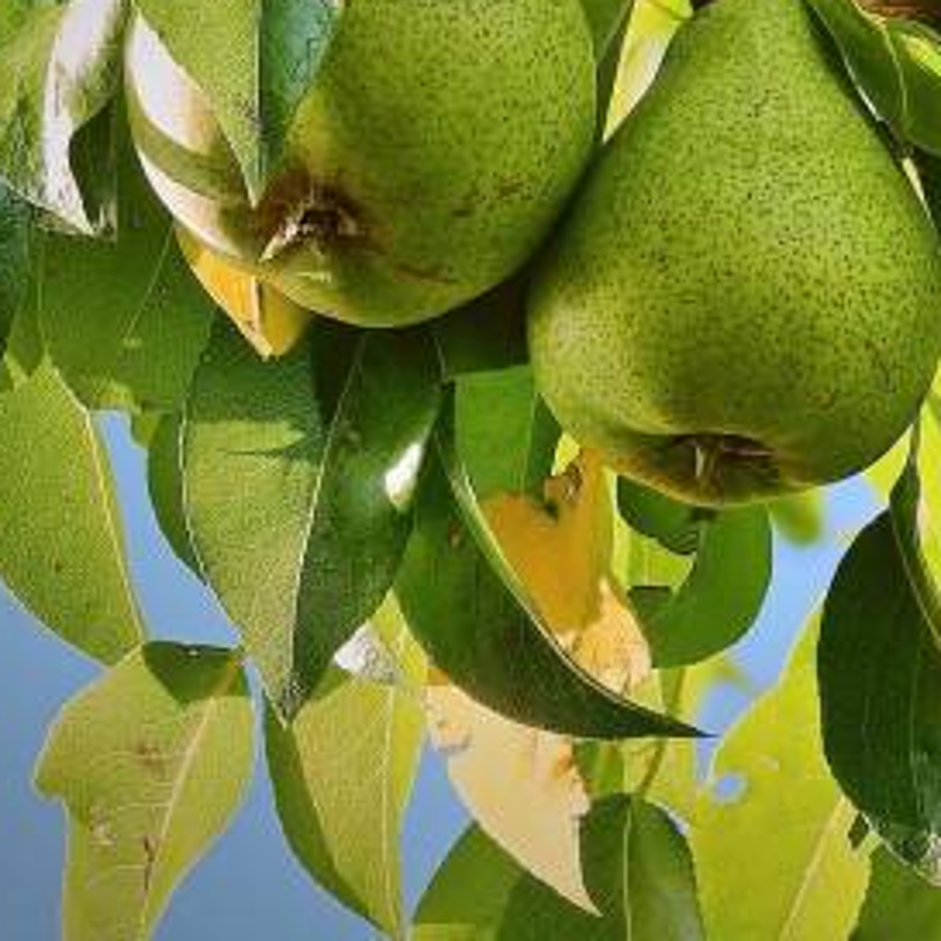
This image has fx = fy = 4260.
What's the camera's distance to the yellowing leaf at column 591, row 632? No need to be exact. 76 centimetres
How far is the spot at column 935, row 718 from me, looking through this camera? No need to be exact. 72 centimetres
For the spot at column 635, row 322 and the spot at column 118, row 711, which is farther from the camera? the spot at column 118, row 711
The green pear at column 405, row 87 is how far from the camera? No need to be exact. 64 centimetres
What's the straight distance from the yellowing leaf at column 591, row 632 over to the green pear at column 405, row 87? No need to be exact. 16 centimetres
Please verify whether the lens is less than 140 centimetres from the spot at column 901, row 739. yes
